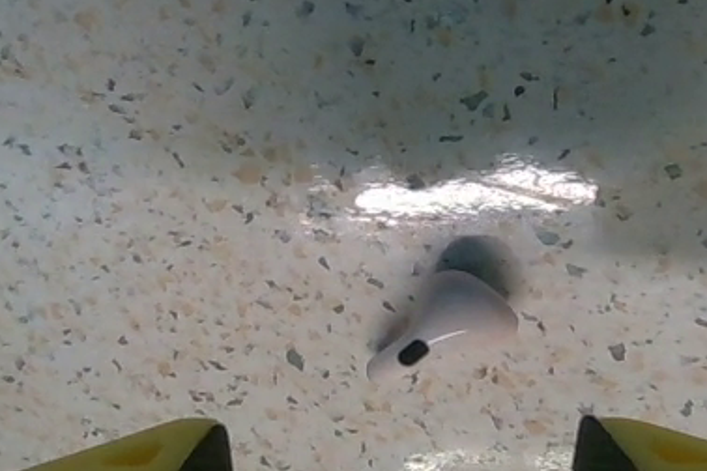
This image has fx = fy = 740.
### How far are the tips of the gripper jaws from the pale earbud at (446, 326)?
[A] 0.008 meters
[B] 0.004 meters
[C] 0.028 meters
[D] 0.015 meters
C

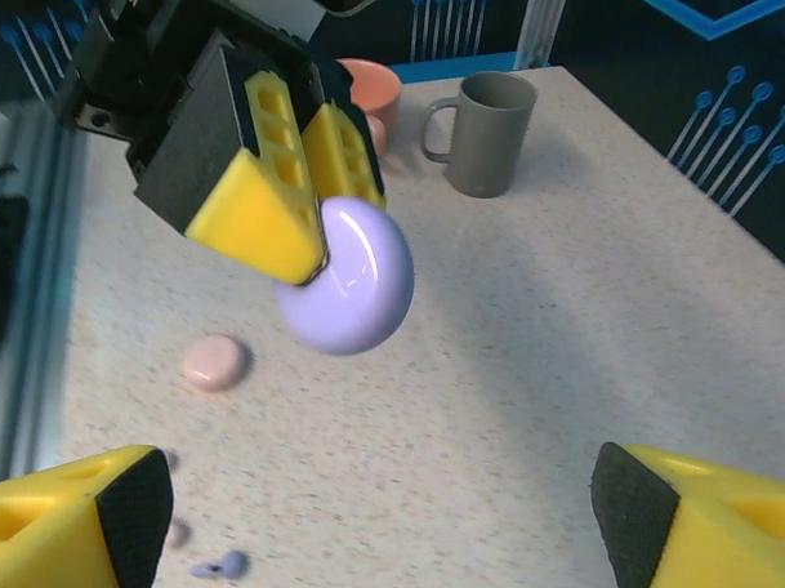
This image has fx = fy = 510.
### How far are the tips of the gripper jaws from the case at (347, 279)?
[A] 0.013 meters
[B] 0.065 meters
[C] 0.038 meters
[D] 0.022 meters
B

